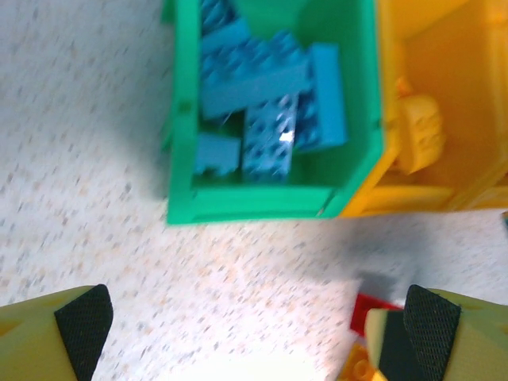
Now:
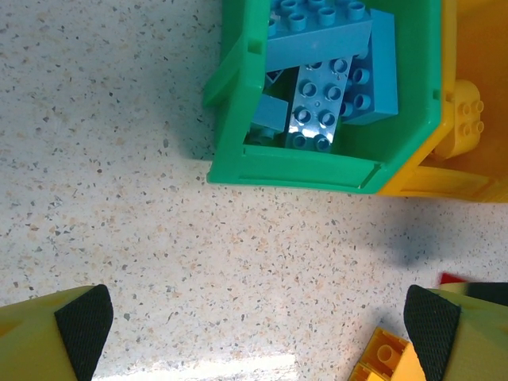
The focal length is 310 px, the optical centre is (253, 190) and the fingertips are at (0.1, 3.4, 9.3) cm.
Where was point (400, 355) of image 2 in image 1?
[374, 371]
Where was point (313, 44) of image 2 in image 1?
[254, 88]
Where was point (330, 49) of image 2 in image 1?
[271, 90]
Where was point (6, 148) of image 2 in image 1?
out of view
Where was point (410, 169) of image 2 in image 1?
[366, 192]
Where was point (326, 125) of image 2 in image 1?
[279, 158]
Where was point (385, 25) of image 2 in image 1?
[327, 59]
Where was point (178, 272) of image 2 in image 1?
[148, 309]
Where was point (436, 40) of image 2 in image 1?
[373, 72]
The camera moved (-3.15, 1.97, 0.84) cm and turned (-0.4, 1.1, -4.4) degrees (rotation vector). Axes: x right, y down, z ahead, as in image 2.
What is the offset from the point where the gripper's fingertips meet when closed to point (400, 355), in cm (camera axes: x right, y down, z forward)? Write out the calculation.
Match in image 1: (374, 371)
Lens distortion: small
Without the rotation = (374, 371) rotated by (0.4, -1.1, 4.4) degrees = (353, 375)
Parallax in x = 353 - 400 = -47 px
Pixels from centre = 353 - 253 = 100 px
Depth = (focal length * move right - pixels from centre * move ahead) / parallax = (310 * (-3.15) - 100 * 0.84) / (-47) = (-976.5 - 84) / (-47) = -1060.5 / (-47) = 22.6 cm
Right of the camera ≈ 10.9 cm
Down from the camera ≈ 12.3 cm
Offset = (right, down, depth) - fingertips = (10.9, 12.3, 22.6) - (0.1, 3.4, 9.3) = (10.8, 8.9, 13.3) cm
Between the fingers? no
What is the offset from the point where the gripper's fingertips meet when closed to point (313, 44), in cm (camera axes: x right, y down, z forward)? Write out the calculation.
Match in image 1: (254, 88)
Lens distortion: small
Without the rotation = (254, 88) rotated by (0.4, -1.1, 4.4) degrees = (256, 86)
Parallax in x = 256 - 313 = -57 px
Pixels from centre = 256 - 253 = 3 px
Depth = (focal length * move right - pixels from centre * move ahead) / parallax = (310 * (-3.15) - 3 * 0.84) / (-57) = (-976.5 - 2.52) / (-57) = -979.02 / (-57) = 17.2 cm
Right of the camera = (x - centre x) * depth / focal length = (313 - 253) * 17.2 / 310 = 3.3 cm
Down from the camera = (y - centre y) * depth / focal length = (44 - 190) * 17.2 / 310 = -8.1 cm
Offset = (right, down, depth) - fingertips = (3.3, -8.1, 17.2) - (0.1, 3.4, 9.3) = (3.2, -11.5, 7.9) cm
Between the fingers? no
